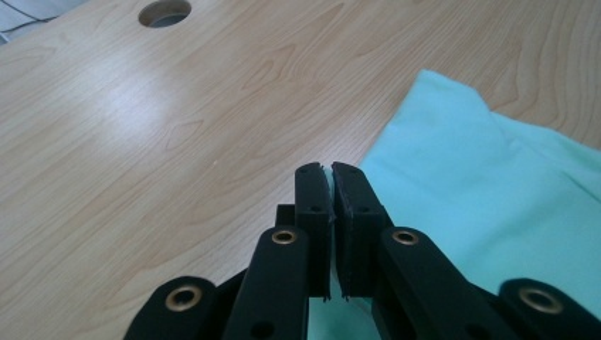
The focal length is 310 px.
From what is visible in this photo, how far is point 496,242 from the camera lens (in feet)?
0.494

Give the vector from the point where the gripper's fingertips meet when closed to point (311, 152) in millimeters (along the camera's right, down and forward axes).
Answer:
(-3, -18, 74)

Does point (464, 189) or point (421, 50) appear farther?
point (421, 50)

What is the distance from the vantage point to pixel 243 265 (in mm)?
152

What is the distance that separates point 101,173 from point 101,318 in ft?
0.285

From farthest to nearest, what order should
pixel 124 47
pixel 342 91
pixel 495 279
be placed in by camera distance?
pixel 124 47, pixel 342 91, pixel 495 279

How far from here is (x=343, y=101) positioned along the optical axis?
210 millimetres

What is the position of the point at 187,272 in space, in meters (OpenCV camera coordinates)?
(-0.056, 0.051, 0.151)

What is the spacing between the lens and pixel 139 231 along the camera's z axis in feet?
0.543

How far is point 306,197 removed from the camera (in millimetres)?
85

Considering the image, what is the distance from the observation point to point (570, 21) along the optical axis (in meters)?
0.243

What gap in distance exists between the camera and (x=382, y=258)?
6.9 cm

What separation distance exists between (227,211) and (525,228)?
0.154 metres

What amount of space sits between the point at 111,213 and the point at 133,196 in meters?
0.015

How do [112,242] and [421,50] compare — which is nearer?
[112,242]

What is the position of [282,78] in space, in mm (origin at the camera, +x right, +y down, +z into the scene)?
(-13, -67, 226)

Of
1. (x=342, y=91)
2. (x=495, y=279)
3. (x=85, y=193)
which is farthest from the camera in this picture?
(x=342, y=91)

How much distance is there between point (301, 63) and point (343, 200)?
17.4 cm

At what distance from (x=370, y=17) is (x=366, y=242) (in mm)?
240

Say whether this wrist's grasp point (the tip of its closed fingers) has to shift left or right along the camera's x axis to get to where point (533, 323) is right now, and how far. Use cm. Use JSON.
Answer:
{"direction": "right", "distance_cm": 3.0}

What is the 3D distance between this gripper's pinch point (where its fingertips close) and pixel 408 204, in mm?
69

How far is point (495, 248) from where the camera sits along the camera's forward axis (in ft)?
0.489

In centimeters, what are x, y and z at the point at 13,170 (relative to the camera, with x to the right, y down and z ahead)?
(-18.2, 0.0, 19.4)

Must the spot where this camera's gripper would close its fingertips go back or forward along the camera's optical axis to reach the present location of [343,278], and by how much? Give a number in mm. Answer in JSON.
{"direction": "back", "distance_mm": 34}

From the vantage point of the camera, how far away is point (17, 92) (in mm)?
234

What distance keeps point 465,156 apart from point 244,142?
130 millimetres

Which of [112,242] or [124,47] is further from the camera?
[124,47]
